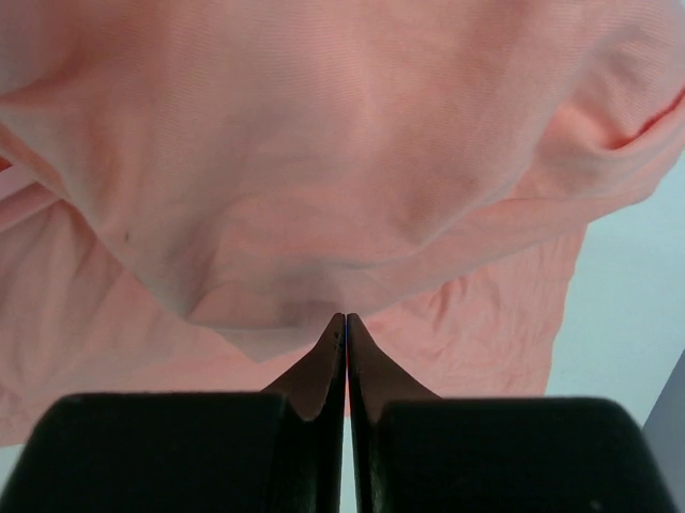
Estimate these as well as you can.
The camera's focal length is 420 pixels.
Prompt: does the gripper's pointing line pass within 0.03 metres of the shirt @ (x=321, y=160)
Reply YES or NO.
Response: NO.

